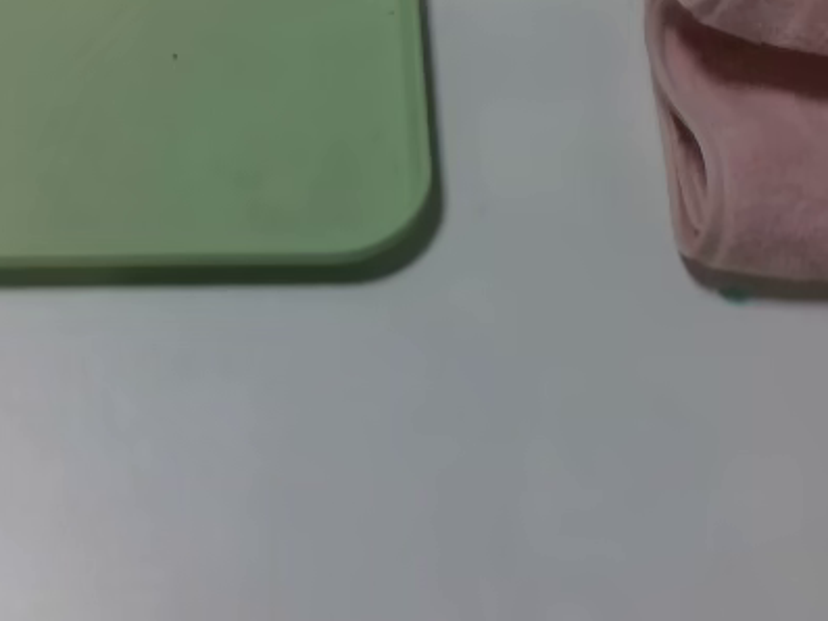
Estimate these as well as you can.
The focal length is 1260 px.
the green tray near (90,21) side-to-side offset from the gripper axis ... Left 5.0 inches.
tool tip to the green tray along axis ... 13.5 inches.
